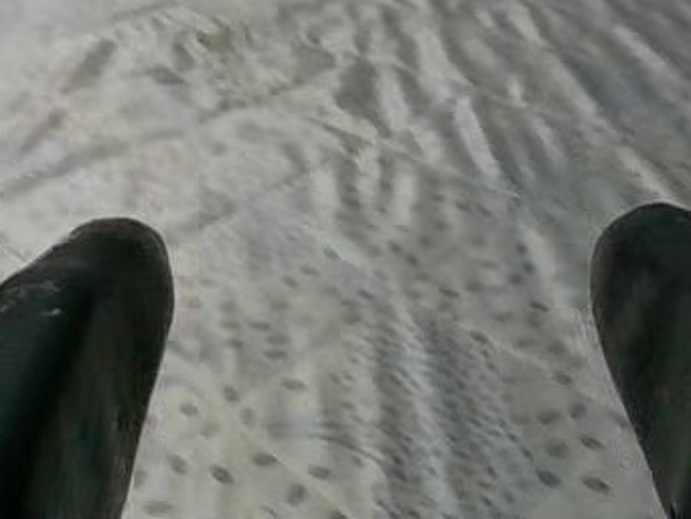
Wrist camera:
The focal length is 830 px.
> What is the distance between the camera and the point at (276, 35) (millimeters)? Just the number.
611
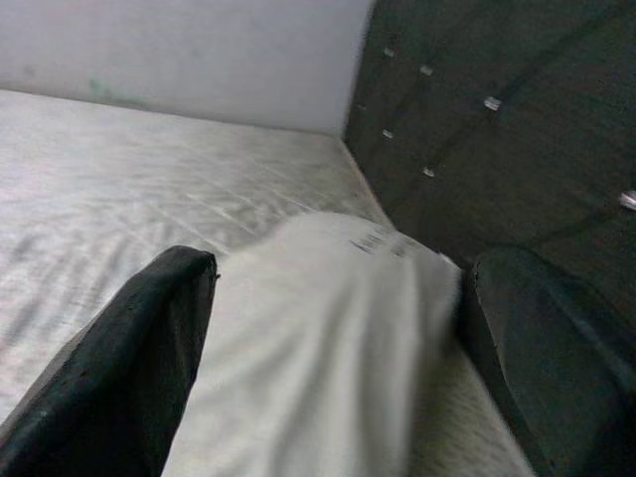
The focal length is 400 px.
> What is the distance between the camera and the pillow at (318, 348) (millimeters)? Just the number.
398
